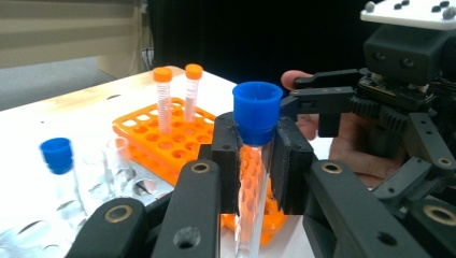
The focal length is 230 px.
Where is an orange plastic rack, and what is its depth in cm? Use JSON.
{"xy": [161, 152], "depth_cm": 26.9}
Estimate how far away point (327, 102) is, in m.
0.187
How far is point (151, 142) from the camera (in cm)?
28.1
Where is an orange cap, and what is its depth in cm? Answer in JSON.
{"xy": [194, 69], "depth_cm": 28.6}
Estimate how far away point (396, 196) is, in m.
0.106
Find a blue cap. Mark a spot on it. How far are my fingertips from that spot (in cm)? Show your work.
Where the fingertips would meet: pixel (248, 133), depth: about 11.2 cm
Blue cap: pixel (257, 95), depth: about 9.6 cm
Forward = object depth - fingertip depth = 9.6 - 11.2 = -1.6 cm
Right of the fingertips: about 0.2 cm
Down from the fingertips: about -1.6 cm
Distance = sqrt(forward^2 + right^2 + down^2) = sqrt((-1.6)^2 + 0.2^2 + (-1.6)^2) = 2.3 cm
